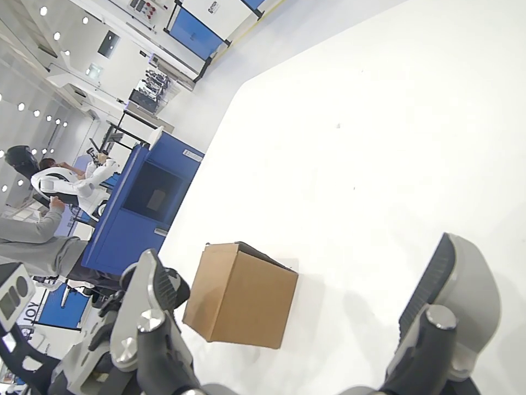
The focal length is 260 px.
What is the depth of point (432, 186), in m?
0.211
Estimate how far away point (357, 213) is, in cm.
25.7
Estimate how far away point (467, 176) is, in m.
0.195
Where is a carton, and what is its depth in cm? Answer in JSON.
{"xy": [244, 297], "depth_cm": 24.1}
